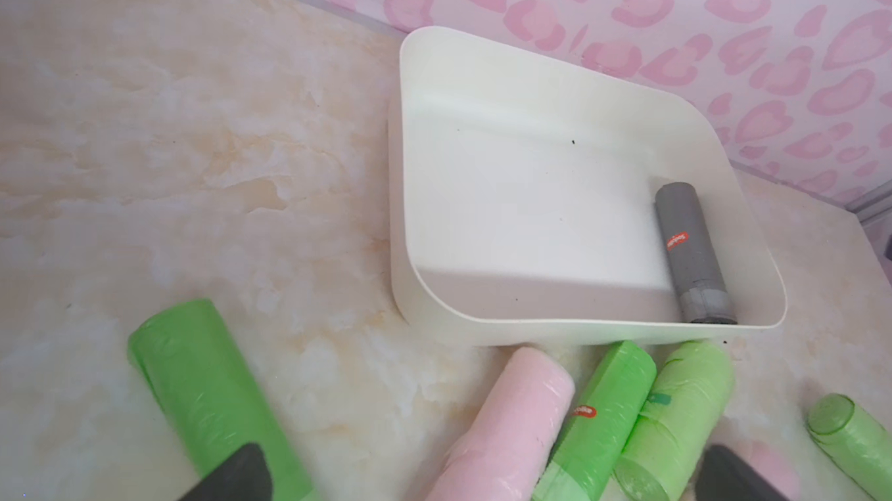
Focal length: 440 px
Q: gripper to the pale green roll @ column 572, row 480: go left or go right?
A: Should be right.
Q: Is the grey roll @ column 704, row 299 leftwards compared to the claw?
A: no
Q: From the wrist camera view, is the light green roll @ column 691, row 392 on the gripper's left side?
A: no
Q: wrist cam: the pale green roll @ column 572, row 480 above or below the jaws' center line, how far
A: Target offset 182 millimetres down.
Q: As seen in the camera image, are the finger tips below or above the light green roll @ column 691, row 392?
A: The finger tips appear below the light green roll @ column 691, row 392 in the camera image.
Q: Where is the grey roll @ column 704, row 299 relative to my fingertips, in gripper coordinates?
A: The gripper should go 206 millimetres right, 161 millimetres down and 271 millimetres forward.
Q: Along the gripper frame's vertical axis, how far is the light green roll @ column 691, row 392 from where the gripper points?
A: It's 183 millimetres down.
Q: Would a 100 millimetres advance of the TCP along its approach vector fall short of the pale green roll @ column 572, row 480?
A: yes
